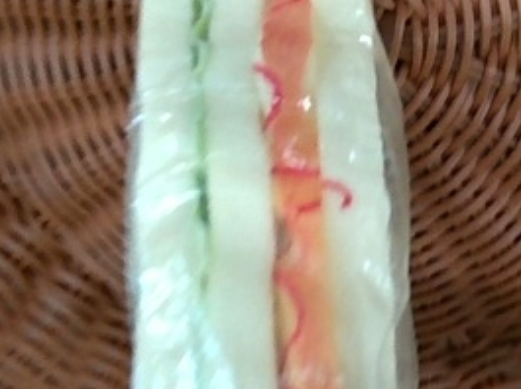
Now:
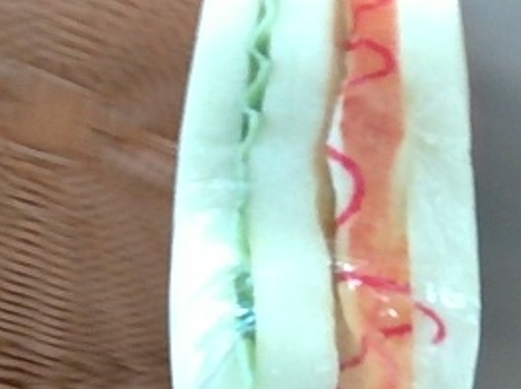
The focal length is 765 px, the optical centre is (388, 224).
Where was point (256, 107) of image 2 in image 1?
moved
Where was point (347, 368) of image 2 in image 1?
moved
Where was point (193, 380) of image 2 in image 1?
moved
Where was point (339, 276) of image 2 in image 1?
moved
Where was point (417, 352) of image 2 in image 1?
moved
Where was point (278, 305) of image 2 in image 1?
moved
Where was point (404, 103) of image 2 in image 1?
moved
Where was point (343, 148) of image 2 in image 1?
moved
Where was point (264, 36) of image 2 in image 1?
moved
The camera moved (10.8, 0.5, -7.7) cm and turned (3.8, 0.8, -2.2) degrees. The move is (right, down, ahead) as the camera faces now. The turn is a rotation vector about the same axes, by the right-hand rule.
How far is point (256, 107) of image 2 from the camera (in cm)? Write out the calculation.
Match in image 1: it moved, so can't triangulate
Depth by eye ≈ 12.2 cm
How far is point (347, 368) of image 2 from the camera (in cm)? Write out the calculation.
Match in image 1: it moved, so can't triangulate
Depth by eye ≈ 11.0 cm
